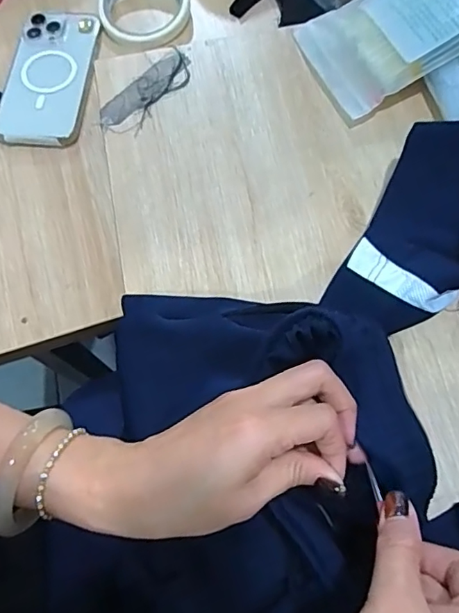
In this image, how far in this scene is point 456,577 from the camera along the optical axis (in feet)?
0.785

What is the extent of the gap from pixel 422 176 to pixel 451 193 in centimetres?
2.5

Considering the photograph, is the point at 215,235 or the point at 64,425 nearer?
the point at 64,425

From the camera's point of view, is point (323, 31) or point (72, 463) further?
point (323, 31)

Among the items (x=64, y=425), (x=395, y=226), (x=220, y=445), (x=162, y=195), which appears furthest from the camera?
(x=162, y=195)

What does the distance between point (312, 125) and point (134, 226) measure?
7.03 inches

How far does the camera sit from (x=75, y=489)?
273mm

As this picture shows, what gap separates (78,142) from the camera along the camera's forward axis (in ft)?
1.677

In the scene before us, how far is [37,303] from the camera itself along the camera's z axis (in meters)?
0.454

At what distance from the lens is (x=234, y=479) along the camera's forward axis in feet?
0.862

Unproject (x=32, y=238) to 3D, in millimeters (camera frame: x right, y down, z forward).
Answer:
(-177, -62, 481)

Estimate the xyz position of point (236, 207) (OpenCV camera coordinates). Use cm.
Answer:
(0.6, -8.1, 43.0)

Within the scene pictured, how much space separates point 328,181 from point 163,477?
0.277m

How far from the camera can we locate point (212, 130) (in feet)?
1.494

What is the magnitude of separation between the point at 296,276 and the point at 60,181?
0.249m

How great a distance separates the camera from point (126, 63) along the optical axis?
0.485m

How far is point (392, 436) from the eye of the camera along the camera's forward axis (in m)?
0.320

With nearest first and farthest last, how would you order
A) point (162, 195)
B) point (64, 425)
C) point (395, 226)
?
1. point (64, 425)
2. point (395, 226)
3. point (162, 195)

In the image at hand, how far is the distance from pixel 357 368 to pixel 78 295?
0.822ft

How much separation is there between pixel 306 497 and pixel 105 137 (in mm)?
338

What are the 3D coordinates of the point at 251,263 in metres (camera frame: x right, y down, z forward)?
(0.018, -0.034, 0.413)

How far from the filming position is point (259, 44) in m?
0.488
